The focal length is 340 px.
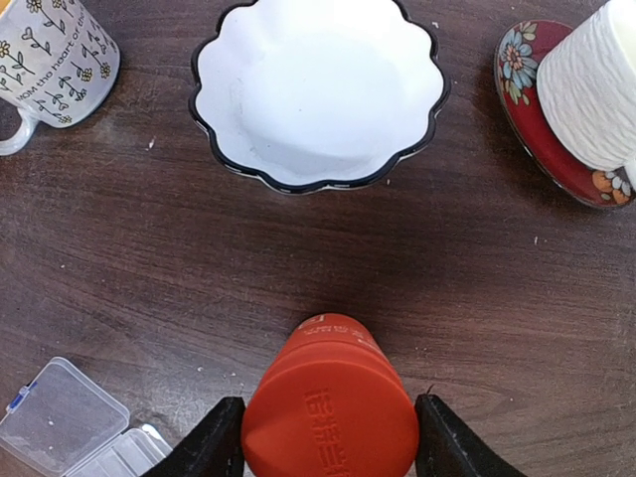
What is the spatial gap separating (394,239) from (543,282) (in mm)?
108

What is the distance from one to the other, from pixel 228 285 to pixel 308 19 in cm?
17.6

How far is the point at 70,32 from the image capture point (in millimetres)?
144

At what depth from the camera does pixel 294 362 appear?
0.295ft

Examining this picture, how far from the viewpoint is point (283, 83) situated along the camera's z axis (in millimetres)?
197

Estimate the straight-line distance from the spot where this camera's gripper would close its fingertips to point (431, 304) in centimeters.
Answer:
11.6

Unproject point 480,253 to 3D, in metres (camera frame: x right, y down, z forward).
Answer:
(0.097, 0.011, 0.192)

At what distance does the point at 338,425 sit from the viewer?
3.16 inches

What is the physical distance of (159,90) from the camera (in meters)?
0.21

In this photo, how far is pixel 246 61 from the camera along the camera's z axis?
189 mm

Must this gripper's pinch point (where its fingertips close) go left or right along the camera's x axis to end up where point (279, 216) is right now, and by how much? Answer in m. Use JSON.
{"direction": "left", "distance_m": 0.027}

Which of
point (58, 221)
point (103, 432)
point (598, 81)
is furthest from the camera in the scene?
point (58, 221)

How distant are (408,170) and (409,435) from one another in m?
0.15

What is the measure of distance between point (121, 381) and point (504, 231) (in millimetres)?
272

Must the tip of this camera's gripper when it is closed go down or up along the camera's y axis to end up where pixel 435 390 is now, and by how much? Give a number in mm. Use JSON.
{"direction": "down", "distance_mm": 39}

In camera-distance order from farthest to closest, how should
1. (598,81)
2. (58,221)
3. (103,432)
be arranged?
1. (58,221)
2. (103,432)
3. (598,81)

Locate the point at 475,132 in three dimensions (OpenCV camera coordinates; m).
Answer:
(0.101, -0.068, 0.201)

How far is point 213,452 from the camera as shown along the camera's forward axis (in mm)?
65

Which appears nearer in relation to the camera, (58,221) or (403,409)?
(403,409)

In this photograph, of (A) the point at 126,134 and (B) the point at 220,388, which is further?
(A) the point at 126,134

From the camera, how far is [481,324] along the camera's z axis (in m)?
0.19

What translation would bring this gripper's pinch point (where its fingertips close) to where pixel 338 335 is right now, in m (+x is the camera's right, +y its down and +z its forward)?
(0.004, -0.018, 0.028)

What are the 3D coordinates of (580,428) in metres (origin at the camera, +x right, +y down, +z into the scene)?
(0.196, 0.146, 0.174)

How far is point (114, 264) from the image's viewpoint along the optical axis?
196 mm

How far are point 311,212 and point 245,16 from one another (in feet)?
0.42

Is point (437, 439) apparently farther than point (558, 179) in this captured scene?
No

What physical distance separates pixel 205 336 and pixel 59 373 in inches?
4.30
